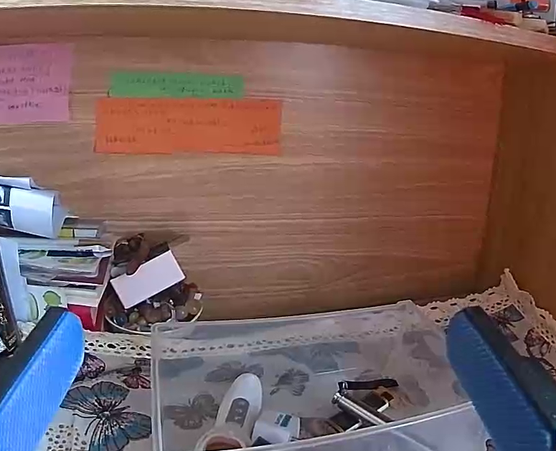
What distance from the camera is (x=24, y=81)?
40.0 cm

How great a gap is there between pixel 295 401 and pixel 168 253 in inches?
7.60

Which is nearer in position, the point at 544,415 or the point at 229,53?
the point at 544,415

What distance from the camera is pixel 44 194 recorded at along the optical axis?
340 mm

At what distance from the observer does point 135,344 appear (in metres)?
0.412

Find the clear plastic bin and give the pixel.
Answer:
[308, 447]

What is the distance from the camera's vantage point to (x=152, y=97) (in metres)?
0.444

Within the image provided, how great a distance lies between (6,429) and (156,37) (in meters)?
0.430

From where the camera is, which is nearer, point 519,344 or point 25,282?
point 25,282

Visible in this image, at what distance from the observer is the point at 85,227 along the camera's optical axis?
0.437 m

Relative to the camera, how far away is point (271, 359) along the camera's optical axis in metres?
0.451

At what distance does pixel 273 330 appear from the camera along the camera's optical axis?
0.454 m

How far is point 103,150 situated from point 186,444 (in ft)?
1.026

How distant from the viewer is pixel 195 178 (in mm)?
487

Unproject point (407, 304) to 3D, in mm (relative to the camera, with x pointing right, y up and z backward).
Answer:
(162, -101, -532)

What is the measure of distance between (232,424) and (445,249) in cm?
41.1

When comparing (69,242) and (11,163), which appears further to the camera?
(11,163)

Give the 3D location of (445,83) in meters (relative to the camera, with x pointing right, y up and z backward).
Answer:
(0.219, 0.180, -0.519)

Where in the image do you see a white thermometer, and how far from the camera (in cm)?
(239, 401), 36.0 cm
